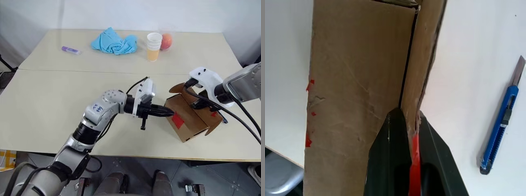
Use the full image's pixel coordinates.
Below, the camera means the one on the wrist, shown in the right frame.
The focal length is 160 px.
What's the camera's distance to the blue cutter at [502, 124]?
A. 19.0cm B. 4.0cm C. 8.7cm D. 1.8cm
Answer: A
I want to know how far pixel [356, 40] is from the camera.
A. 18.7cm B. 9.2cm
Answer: B
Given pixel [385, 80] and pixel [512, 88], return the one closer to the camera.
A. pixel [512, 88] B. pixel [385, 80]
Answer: B
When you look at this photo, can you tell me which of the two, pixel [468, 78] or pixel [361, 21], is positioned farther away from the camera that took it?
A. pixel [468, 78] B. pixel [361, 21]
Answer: A
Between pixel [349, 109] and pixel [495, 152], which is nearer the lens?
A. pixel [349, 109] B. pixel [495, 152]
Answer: A
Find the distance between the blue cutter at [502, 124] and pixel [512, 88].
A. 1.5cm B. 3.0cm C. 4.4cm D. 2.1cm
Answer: C
